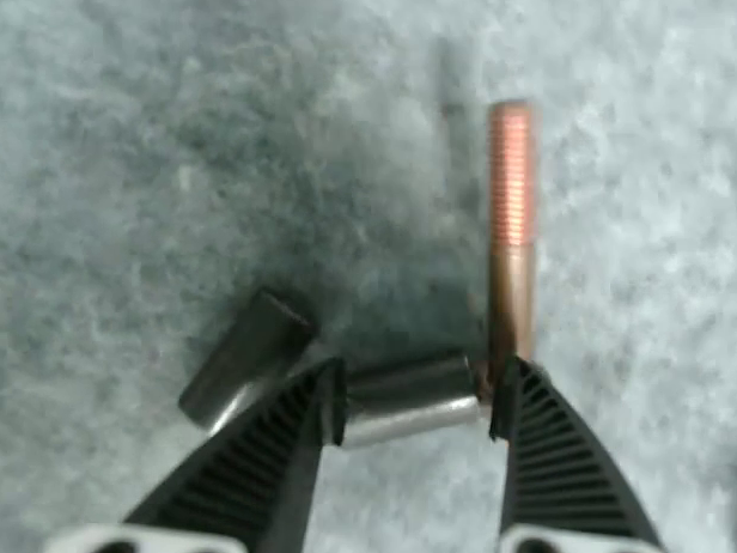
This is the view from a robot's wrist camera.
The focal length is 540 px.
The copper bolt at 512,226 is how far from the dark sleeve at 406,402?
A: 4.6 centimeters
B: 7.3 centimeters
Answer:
A
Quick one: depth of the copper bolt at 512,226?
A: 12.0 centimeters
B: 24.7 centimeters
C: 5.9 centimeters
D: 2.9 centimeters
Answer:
A
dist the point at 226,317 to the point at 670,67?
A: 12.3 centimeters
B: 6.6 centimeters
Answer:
A
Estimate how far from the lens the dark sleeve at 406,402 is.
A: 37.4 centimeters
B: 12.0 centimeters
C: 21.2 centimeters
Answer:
B
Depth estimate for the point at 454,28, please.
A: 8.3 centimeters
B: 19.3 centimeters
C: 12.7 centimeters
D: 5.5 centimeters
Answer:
C
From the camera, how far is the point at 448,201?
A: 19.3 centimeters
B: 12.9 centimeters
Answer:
B
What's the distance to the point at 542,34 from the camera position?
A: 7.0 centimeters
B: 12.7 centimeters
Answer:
B
